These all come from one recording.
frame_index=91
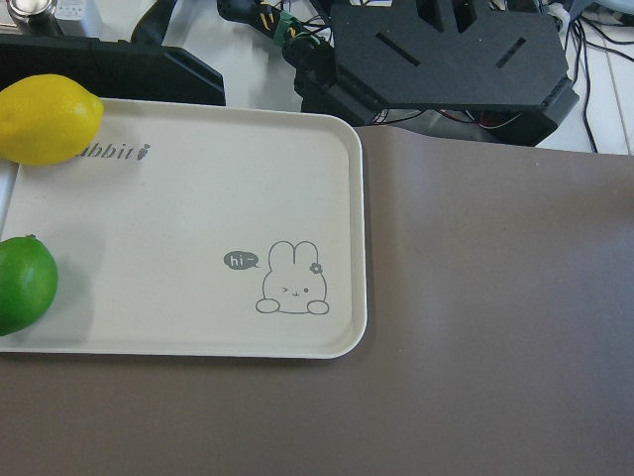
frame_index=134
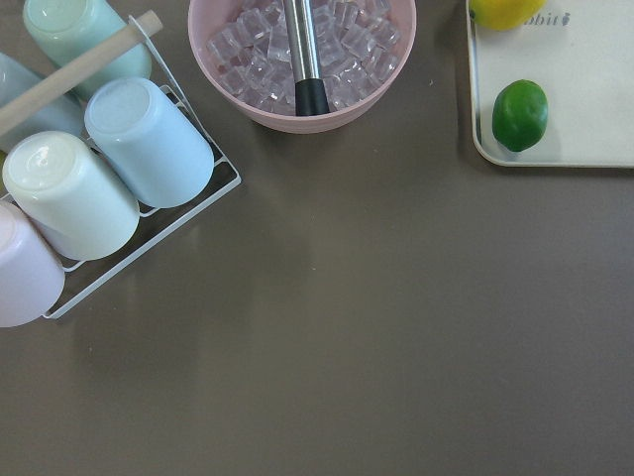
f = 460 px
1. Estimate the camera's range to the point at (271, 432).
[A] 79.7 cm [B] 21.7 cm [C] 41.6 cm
[C] 41.6 cm
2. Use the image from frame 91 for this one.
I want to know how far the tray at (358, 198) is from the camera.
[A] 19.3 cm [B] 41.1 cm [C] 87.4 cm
[B] 41.1 cm
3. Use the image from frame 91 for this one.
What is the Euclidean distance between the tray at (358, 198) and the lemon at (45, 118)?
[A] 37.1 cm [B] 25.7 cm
[B] 25.7 cm
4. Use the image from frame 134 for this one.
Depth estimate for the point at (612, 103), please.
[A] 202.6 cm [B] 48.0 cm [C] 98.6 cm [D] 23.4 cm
[B] 48.0 cm
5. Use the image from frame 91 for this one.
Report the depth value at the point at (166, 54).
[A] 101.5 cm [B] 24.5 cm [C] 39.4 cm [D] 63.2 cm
[C] 39.4 cm
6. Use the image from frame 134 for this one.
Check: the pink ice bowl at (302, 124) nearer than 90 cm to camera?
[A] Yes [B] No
[A] Yes
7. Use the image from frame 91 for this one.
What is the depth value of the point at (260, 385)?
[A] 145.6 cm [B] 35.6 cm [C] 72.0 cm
[B] 35.6 cm
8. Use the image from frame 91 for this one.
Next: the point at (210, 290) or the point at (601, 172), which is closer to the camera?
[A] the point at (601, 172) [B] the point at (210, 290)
[B] the point at (210, 290)
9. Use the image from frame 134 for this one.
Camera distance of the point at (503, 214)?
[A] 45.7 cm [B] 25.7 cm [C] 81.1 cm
[A] 45.7 cm
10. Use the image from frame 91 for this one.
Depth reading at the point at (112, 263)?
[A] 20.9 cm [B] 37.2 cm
[B] 37.2 cm
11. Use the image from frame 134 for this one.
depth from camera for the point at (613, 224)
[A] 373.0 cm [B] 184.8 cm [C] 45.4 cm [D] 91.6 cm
[C] 45.4 cm
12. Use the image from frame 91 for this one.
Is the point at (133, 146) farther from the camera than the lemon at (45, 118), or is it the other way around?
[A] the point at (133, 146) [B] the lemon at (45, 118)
[A] the point at (133, 146)
